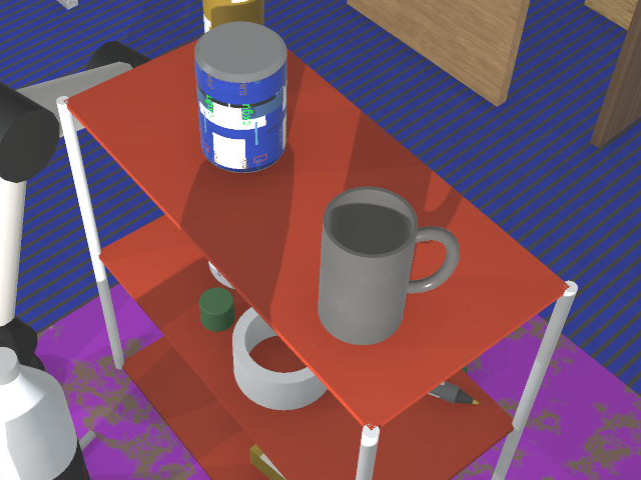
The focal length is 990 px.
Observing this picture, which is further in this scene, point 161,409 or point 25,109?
point 161,409

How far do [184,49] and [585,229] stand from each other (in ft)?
6.25

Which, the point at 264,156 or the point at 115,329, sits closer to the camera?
the point at 264,156

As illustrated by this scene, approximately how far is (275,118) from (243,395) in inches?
11.51

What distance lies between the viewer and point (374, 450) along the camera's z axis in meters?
0.71

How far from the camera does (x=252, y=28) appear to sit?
80.8 cm

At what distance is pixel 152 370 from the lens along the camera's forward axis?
48.57 inches

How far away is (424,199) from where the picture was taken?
0.84 meters

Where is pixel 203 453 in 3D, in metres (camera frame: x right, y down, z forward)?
(-0.136, 0.250, 1.163)

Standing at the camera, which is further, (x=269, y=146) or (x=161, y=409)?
(x=161, y=409)

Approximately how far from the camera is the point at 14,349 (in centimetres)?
109.8

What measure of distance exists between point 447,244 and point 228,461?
1.810 ft

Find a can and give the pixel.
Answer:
(241, 96)

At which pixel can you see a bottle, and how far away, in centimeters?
(24, 422), 90.3 centimeters

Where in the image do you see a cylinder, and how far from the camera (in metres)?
(216, 309), 0.990 metres

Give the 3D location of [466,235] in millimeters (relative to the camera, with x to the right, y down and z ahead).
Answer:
(120, -4, 819)

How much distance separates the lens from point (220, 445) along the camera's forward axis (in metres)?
1.17

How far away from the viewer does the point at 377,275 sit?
68.1 centimetres

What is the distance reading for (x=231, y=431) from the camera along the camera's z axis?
3.881 feet

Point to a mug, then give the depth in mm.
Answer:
(377, 280), 685 mm

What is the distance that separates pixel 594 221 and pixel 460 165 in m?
0.40
